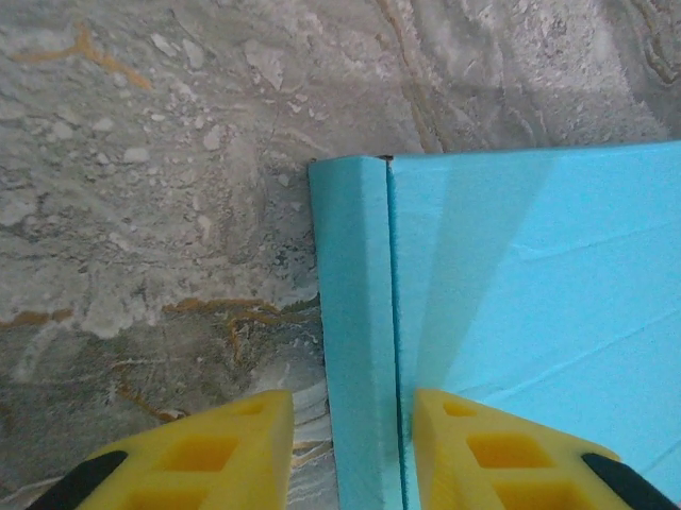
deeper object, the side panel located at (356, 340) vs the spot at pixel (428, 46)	spot at pixel (428, 46)
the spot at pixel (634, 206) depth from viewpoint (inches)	5.1
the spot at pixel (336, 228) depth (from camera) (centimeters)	9.3
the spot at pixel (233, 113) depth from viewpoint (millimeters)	91
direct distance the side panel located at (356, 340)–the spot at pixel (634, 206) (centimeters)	10.0
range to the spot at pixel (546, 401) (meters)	0.121
